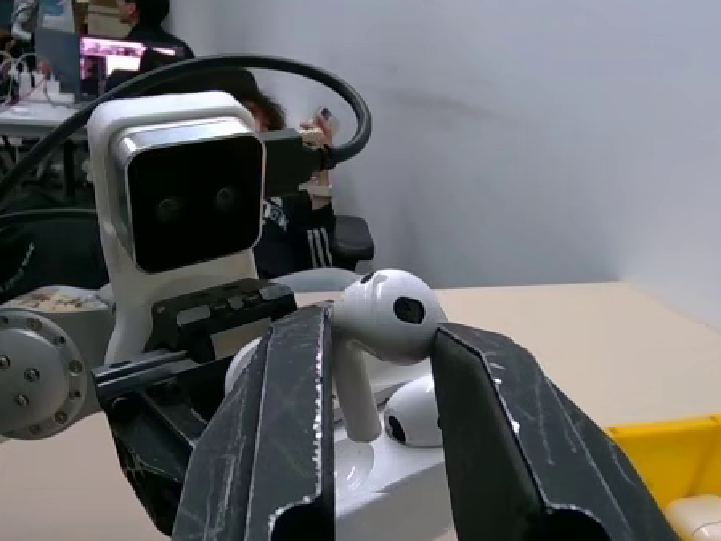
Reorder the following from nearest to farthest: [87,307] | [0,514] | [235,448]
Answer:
[235,448], [87,307], [0,514]

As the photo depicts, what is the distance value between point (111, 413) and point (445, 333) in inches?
3.90

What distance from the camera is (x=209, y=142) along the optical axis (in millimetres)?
171

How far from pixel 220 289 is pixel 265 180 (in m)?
0.04

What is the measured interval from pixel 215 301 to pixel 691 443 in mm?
357

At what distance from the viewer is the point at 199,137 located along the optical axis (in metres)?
0.17

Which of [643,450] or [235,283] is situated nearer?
[235,283]

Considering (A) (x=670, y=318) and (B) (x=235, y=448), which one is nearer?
(B) (x=235, y=448)

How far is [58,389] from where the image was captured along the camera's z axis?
239 millimetres

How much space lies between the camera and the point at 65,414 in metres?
0.25

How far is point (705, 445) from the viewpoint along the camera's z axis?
0.42 metres

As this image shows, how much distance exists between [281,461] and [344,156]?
16.1 centimetres

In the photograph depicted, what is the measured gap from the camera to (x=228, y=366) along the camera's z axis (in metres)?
0.17

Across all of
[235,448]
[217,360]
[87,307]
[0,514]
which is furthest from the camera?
[0,514]

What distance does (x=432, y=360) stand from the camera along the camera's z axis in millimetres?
99

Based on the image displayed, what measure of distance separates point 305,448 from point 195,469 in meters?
0.01

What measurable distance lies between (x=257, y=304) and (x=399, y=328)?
0.09m

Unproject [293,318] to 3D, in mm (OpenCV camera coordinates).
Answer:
(-10, 7, 92)

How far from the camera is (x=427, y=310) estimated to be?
9.9 cm

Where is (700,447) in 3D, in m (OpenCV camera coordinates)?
(0.222, 0.116, 0.417)

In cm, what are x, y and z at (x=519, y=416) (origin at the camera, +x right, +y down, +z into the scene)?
(1.7, 1.6, 6.9)

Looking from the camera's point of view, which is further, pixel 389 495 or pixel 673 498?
pixel 673 498

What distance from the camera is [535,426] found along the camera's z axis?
6.8 centimetres
